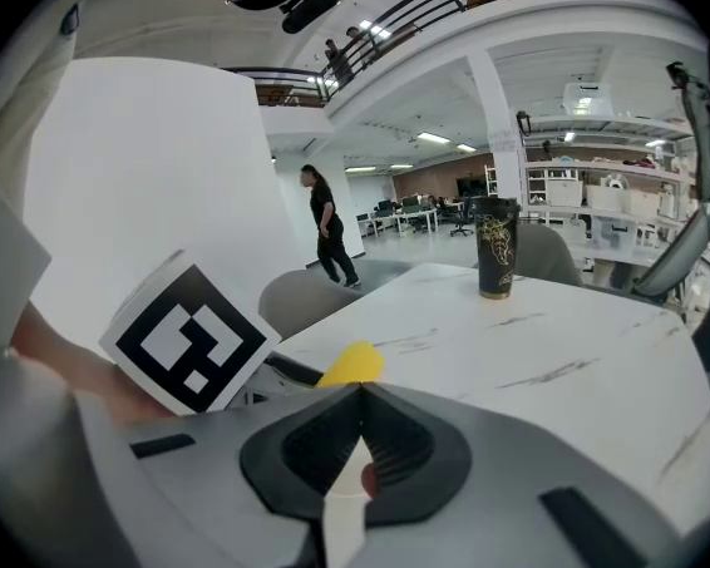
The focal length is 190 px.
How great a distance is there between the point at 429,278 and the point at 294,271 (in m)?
0.493

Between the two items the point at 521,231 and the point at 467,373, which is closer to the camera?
the point at 467,373

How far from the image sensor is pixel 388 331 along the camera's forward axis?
335 millimetres

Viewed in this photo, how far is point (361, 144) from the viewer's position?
4065mm

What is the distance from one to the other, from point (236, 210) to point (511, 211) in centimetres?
115.2

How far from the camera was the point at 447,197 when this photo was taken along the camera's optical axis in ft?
17.223

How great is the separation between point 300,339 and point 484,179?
6.416 m

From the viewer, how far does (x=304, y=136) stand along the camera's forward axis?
8.522 ft

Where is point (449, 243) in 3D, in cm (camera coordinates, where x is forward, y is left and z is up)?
(396.9, -212.6, 91.9)

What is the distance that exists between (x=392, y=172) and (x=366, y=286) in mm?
4522

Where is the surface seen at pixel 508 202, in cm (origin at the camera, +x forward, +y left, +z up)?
(24.8, -25.1, 13.7)

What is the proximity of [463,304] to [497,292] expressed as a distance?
0.234 feet

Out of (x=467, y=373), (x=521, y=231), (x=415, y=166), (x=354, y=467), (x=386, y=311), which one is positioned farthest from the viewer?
(x=415, y=166)

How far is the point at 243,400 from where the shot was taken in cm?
8.0

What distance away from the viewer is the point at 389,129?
136.54 inches

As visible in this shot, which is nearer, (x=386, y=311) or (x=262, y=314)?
(x=386, y=311)

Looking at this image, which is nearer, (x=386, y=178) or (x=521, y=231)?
(x=521, y=231)

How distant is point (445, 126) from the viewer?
333.1 centimetres

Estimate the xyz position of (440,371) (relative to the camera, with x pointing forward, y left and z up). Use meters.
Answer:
(0.225, -0.115, -0.117)

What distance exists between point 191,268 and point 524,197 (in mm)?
2243

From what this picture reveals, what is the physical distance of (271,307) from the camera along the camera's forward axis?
2.018 ft

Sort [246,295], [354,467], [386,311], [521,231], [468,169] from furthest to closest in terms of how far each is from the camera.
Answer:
[468,169] → [246,295] → [521,231] → [386,311] → [354,467]

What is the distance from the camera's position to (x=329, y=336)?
0.363m
